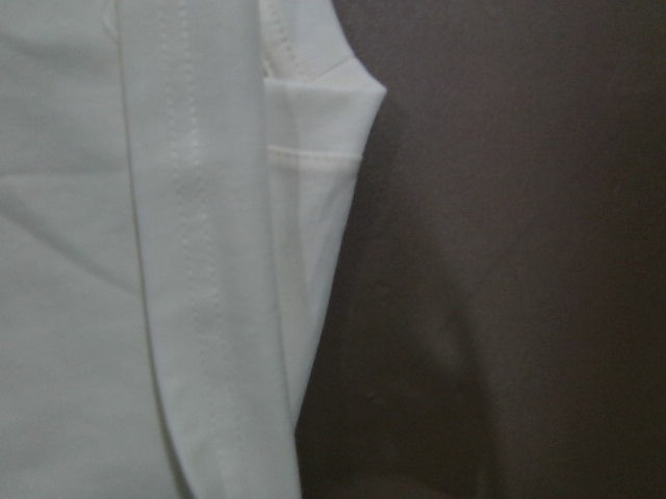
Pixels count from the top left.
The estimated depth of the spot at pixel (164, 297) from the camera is 14 centimeters.
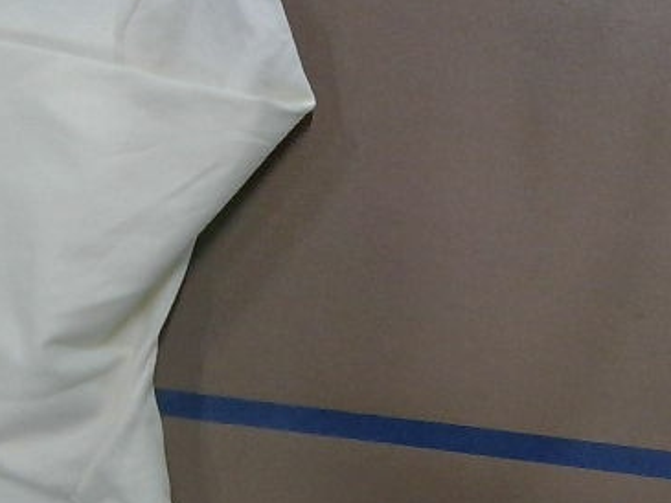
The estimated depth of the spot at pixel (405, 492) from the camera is 31 centimeters.
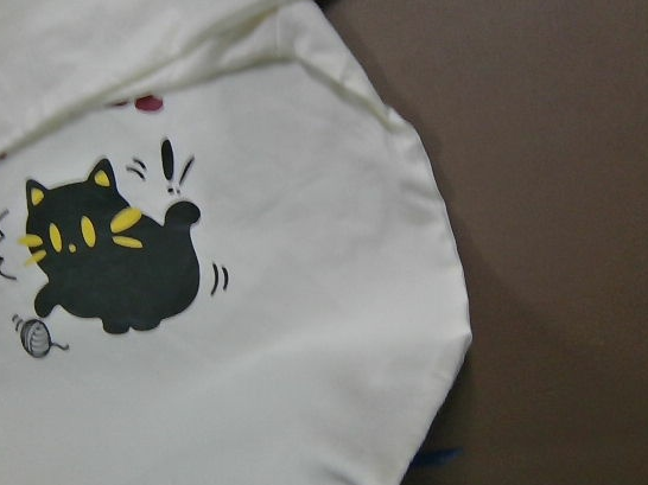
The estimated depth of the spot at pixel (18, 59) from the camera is 38 centimeters.
